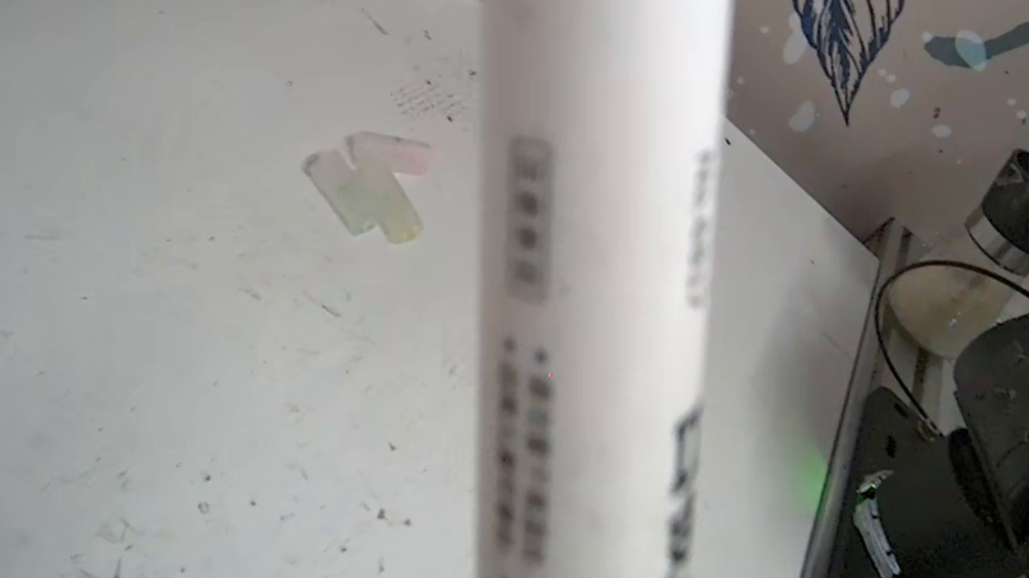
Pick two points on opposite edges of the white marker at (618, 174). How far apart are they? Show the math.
Physical size: about 1.4 cm
Edges: (484, 170), (717, 177)
Size in pixels = sqrt((717 - 484)^2 + (177 - 170)^2) = 233 px
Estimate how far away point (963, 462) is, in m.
0.396
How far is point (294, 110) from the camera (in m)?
0.410
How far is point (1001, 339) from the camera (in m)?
0.376
